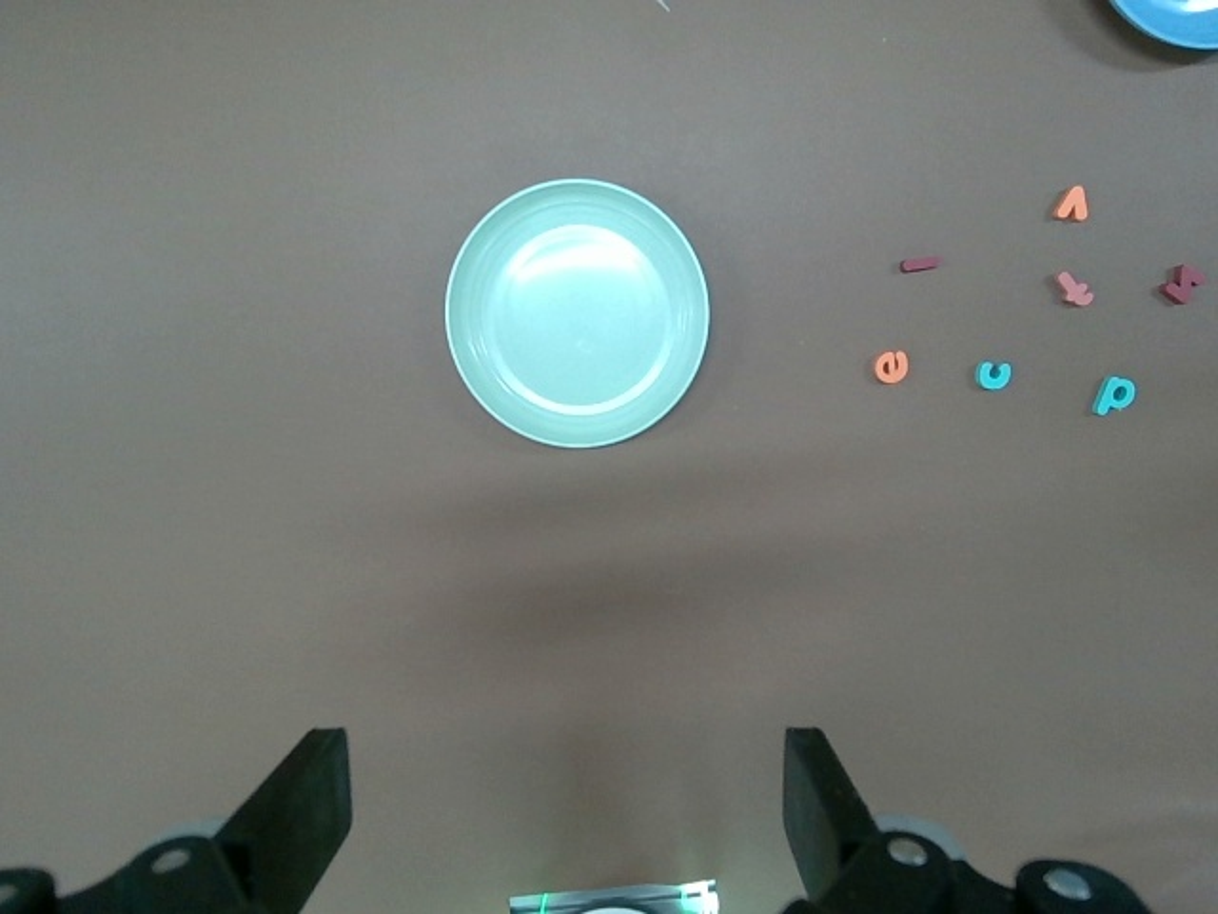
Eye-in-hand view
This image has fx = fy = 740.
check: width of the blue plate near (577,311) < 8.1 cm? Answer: no
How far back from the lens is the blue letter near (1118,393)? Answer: 58.7 cm
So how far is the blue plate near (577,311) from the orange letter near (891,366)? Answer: 25.1 cm
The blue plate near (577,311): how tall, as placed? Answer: 2.1 cm
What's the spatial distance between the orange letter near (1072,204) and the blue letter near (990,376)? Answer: 13.8 cm
